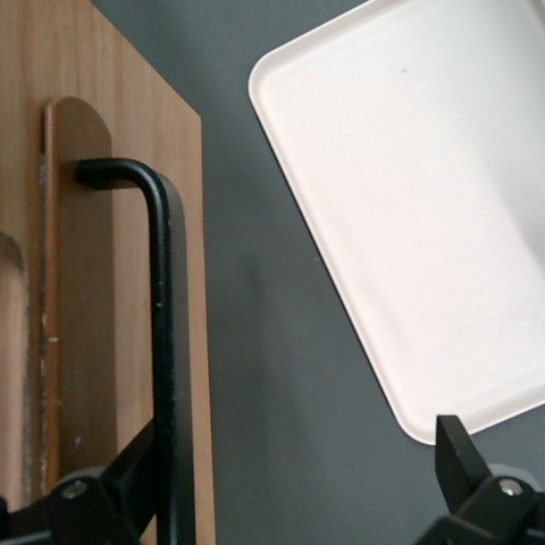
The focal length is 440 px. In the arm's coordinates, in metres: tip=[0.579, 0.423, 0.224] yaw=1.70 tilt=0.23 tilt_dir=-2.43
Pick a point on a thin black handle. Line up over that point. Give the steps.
Thin black handle: at (95, 173)
Spot straight below the gripper: (355, 348)
Gap right in the picture ~ -0.066 m
Gap up in the picture ~ 0.088 m
Picture right, in the arm's axes = (cos(yaw), sin(yaw)) = (cos(1.70), sin(1.70)) = (-0.129, 0.992)
Picture up, in the arm's axes = (-sin(yaw), cos(yaw)) = (-0.992, -0.129)
Move = gap right * picture right + gap up * picture up = -0.066 * (-0.129, 0.992) + 0.088 * (-0.992, -0.129) = (-0.079, -0.077) m
Target = tip + move = (0.579, 0.423) + (-0.079, -0.077) = (0.500, 0.346) m
Length of the move = sqrt((-0.079)**2 + (-0.077)**2) = 0.110 m
Lined up already (within 0.02 m)? 0.110 >= 0.02, so no
